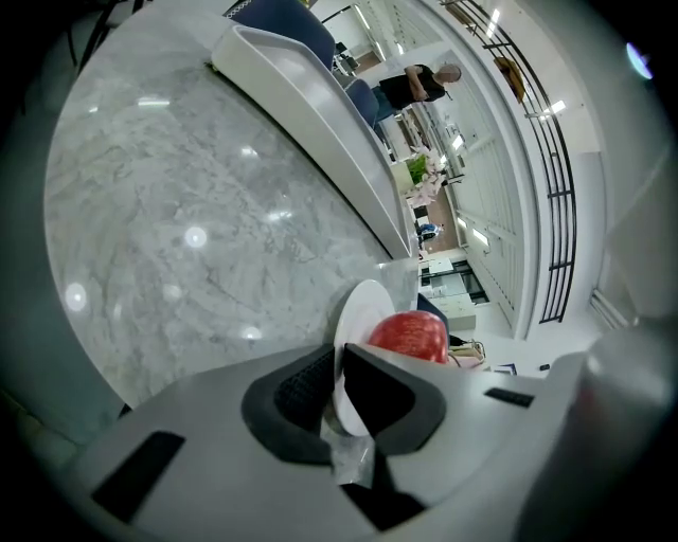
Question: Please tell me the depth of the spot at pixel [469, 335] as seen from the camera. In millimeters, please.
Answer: approximately 2960 millimeters

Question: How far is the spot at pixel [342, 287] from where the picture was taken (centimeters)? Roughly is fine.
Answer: approximately 14 centimeters

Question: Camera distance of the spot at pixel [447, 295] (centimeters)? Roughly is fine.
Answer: approximately 396 centimeters

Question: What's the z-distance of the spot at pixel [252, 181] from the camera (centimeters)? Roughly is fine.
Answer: approximately 8 centimeters

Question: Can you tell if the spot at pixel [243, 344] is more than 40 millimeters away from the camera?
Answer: yes

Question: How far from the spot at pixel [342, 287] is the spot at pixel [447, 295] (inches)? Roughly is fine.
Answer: approximately 196 inches

